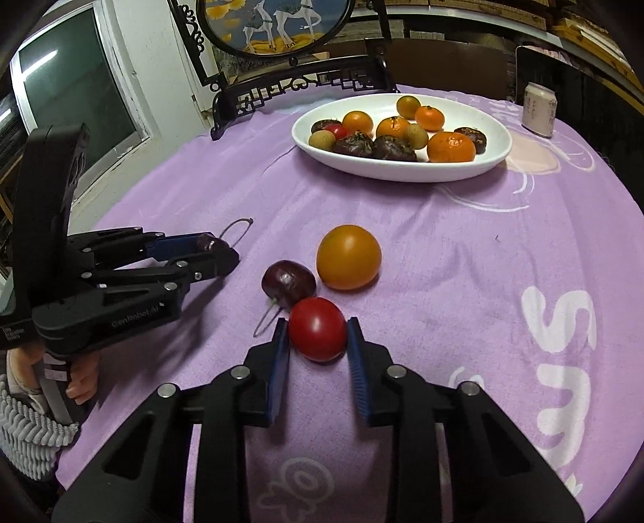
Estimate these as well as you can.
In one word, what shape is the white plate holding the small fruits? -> Oval
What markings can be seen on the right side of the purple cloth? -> It has large white lettering printed on it.
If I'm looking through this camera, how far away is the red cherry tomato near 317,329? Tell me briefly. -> About 11 cm.
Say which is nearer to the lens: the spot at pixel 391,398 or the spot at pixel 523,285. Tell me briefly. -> The nearer one is the spot at pixel 391,398.
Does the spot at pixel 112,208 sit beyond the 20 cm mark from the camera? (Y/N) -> Y
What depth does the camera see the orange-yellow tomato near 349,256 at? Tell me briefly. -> Somewhere near 13 cm.
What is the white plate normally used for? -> Holding or serving food
